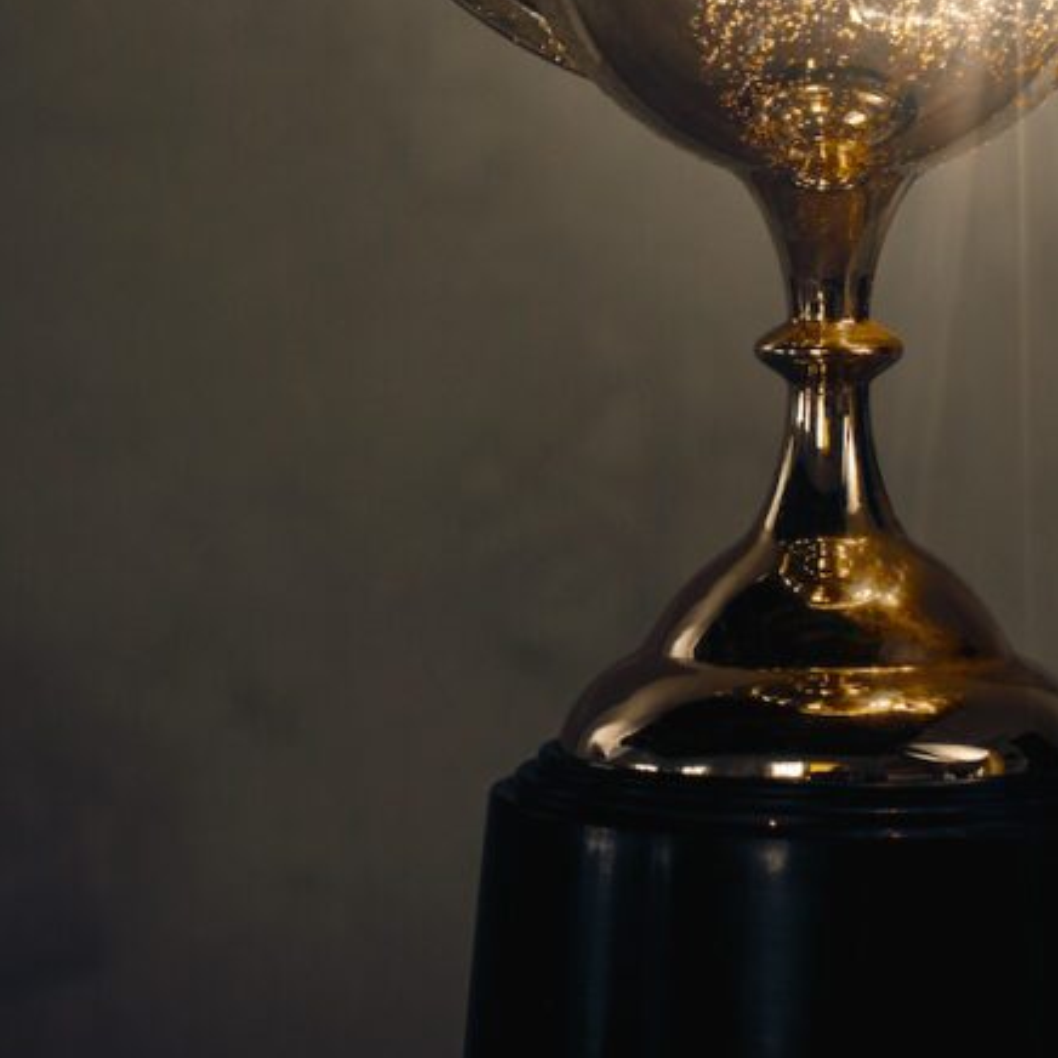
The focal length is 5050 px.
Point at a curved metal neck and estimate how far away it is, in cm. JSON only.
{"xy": [828, 355], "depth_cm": 69.9}
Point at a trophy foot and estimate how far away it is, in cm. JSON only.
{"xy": [828, 673], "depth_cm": 67.5}
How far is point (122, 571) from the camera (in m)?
0.919
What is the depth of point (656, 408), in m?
0.906
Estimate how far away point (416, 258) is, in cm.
91.4
